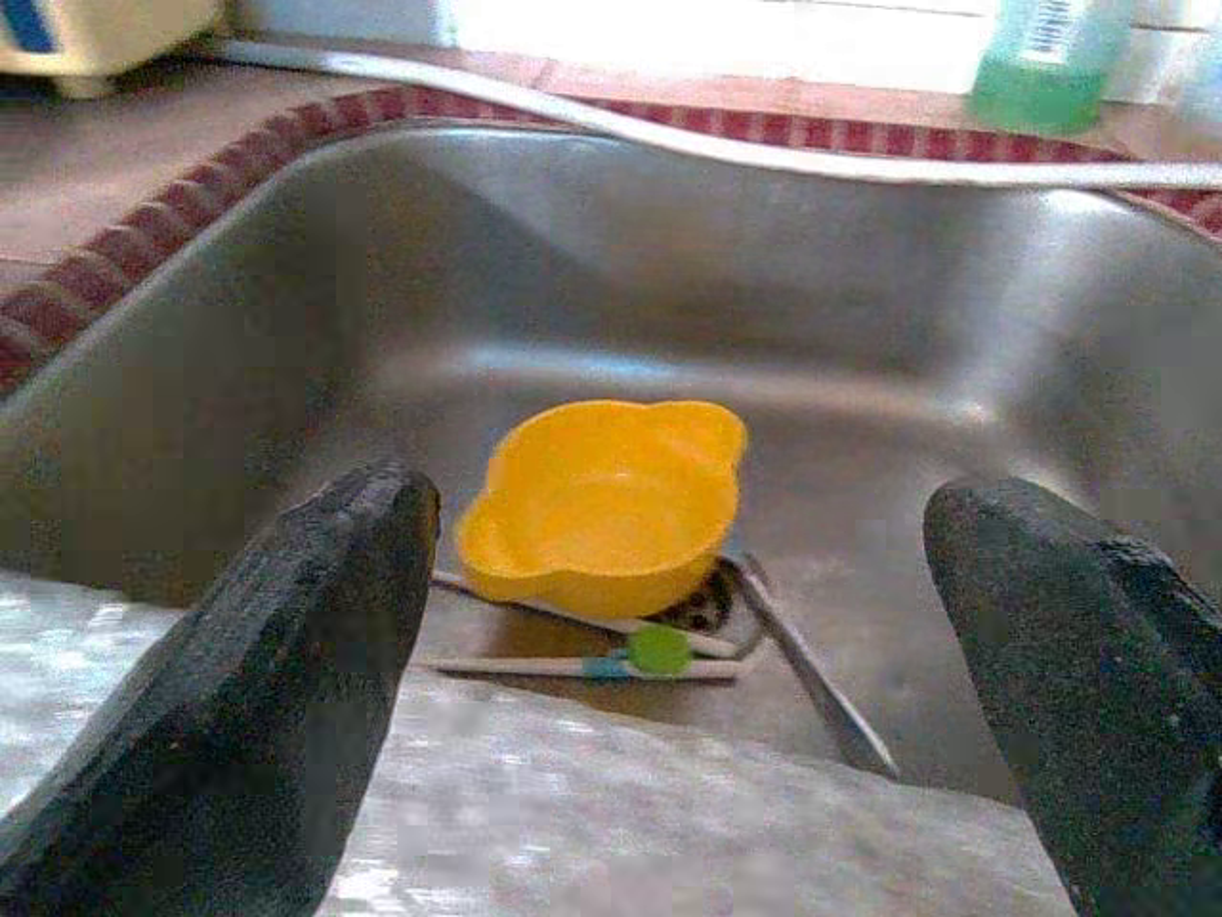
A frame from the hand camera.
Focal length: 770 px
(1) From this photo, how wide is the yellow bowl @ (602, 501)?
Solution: About 10.4 centimetres.
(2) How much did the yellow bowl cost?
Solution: Can't tell from the photo.
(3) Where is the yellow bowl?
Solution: The yellow bowl is in a metal sink, next to some utensils.
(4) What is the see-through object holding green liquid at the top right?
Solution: A bottle.
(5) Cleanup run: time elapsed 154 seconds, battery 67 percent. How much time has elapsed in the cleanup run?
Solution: 154 seconds.
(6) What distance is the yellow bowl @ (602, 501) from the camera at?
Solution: It's 34.7 centimetres away.
